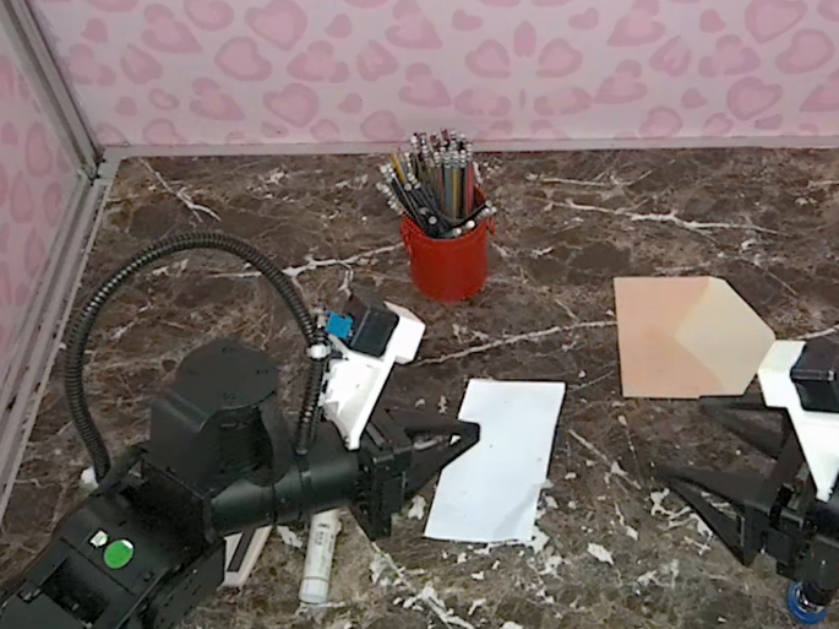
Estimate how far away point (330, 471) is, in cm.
63.6
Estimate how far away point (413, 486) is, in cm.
62.4
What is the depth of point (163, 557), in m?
0.499
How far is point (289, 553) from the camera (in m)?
0.885
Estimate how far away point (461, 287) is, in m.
1.073
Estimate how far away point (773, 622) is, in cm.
84.4
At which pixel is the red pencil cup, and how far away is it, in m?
(446, 277), 1.079 m
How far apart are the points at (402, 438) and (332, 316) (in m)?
0.089
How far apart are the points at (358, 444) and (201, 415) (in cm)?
12.0
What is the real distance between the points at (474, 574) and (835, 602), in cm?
33.7
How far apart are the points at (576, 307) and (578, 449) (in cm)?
17.9
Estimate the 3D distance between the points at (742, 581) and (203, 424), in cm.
59.3
